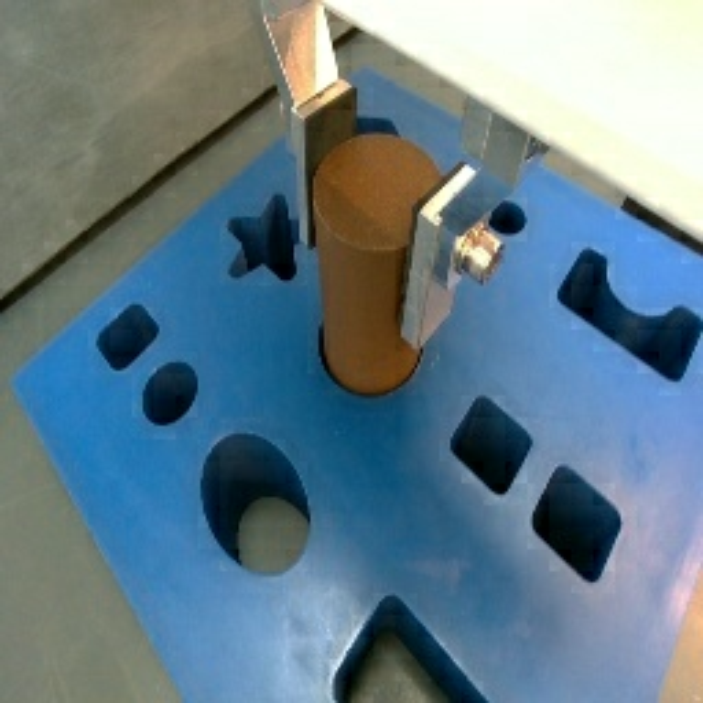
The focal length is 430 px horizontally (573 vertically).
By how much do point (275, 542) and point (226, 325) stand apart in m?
0.075

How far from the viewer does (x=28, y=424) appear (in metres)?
0.228

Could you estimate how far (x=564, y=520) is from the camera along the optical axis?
0.163 meters

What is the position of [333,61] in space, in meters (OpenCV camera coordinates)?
(-0.003, -0.070, 0.136)

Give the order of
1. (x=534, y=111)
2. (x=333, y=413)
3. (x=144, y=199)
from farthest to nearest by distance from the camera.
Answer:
(x=144, y=199) > (x=333, y=413) > (x=534, y=111)

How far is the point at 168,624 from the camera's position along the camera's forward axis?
0.134 m

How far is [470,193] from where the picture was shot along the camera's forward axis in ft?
0.365

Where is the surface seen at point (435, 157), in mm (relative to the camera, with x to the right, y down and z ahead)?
(48, -78, 225)

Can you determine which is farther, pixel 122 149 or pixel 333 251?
pixel 122 149

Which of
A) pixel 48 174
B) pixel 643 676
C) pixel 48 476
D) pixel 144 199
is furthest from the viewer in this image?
pixel 144 199

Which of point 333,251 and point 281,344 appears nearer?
point 333,251

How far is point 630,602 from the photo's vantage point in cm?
12.9

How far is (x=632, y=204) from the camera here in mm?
263

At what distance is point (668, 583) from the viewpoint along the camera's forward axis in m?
0.131

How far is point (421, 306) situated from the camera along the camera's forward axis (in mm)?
126

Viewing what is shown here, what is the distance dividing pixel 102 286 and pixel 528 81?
0.877 feet

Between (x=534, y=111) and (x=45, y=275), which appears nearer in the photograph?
(x=534, y=111)

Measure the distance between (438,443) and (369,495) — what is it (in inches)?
1.14

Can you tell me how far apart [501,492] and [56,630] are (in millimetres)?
195

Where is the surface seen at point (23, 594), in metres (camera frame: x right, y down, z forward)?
(-0.142, 0.080, 0.189)

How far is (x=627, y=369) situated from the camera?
0.538ft

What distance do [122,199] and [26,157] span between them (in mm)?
54

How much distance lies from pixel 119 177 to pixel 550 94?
290mm
